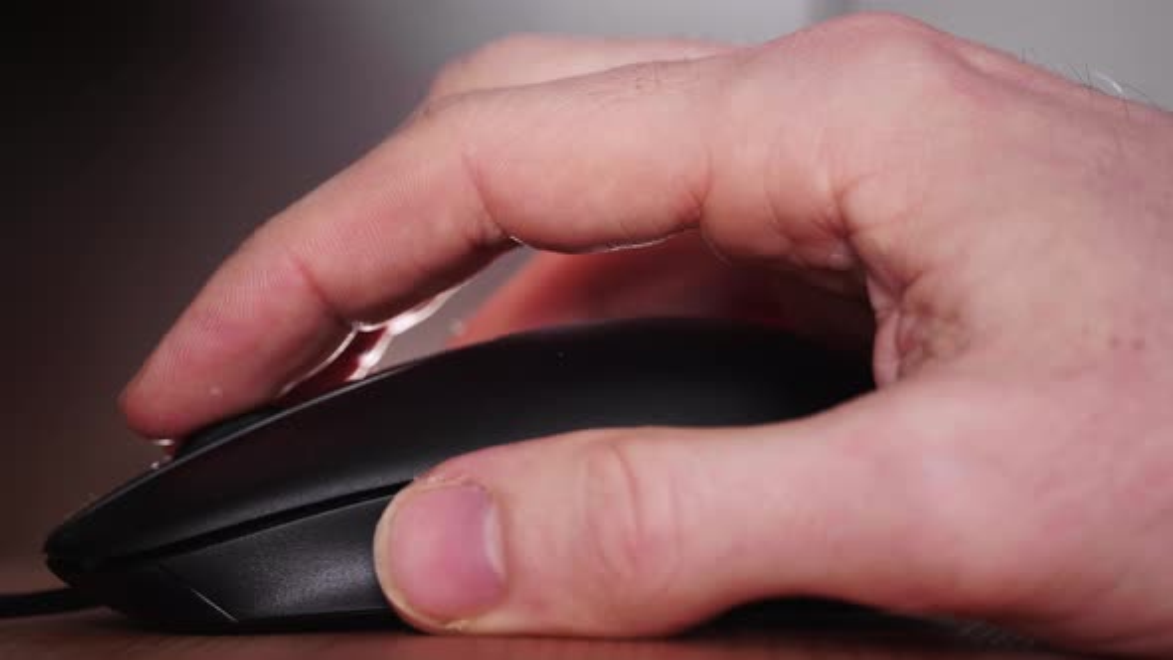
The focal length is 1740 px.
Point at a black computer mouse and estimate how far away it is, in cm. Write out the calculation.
Position in the image: (392, 428)
Endpoints: (64, 577), (863, 362)
Size in the image = √((863 - 64)² + (577 - 362)²) = 827 px
Real size ≈ 10.8 cm
Depth = focal length · real size / size in the image = 1740 · 10.8 / 827 = 22.7 cm
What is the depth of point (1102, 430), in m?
0.19
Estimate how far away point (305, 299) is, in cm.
27.0
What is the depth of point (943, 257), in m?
0.20
